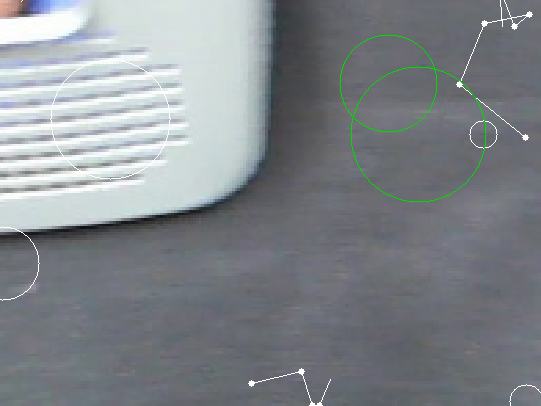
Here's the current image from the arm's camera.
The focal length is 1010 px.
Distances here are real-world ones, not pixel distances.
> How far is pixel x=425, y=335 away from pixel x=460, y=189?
About 78 millimeters, straight-line.
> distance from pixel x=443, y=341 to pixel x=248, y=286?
Around 84 millimeters.
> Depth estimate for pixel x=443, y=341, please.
Looks like 411 millimeters.
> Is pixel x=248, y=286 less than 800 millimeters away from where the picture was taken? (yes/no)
yes
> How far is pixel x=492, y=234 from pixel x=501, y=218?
Straight line: 10 millimeters.
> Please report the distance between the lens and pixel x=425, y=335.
Depth: 413 millimeters.
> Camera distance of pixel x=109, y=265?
437 millimeters from the camera.
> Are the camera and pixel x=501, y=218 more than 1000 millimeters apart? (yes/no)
no
